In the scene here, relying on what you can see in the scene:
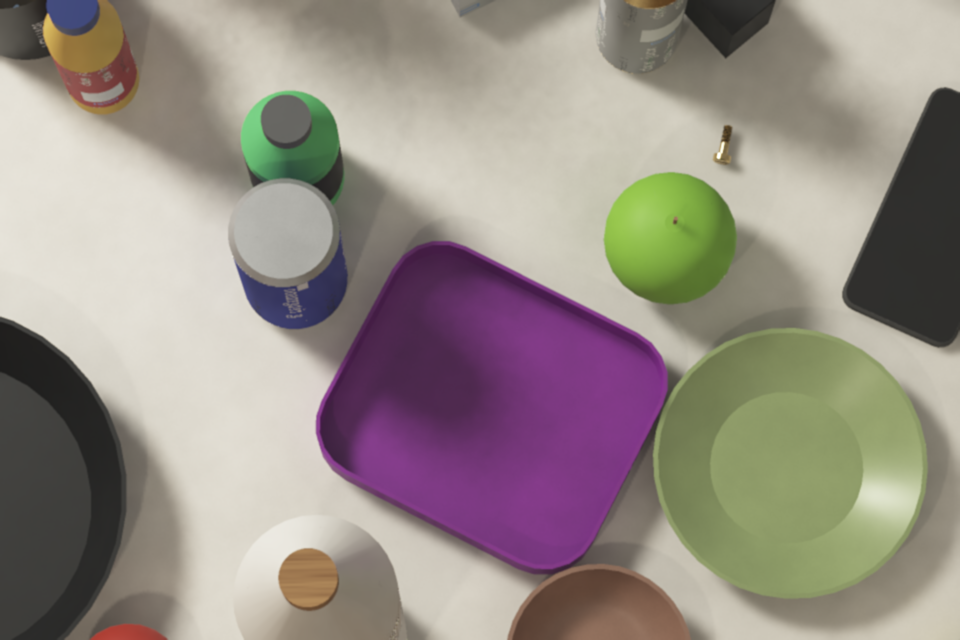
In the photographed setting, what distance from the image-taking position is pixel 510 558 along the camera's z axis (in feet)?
5.55

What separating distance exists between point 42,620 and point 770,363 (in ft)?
1.56

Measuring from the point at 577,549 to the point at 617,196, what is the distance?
0.747 ft

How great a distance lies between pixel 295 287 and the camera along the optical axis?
1638mm

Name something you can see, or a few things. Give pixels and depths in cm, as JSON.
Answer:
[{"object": "bottle", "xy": [293, 142], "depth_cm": 164.7}, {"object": "can", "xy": [289, 253], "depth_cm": 163.4}]

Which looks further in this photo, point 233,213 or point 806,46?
point 806,46

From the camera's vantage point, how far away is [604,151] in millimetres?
1776

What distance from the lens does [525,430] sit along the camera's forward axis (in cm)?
173.2

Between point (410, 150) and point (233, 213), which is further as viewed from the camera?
point (410, 150)

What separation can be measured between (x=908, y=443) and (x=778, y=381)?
0.292ft

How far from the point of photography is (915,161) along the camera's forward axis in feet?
5.80

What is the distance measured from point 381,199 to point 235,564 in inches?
9.80

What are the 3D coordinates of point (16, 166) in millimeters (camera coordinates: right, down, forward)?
(-295, -98, 1771)

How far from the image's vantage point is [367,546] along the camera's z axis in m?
1.47

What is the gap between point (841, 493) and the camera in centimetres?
172.3

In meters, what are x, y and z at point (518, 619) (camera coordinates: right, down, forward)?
(0.023, 0.181, 1.681)

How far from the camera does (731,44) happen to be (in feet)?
5.79
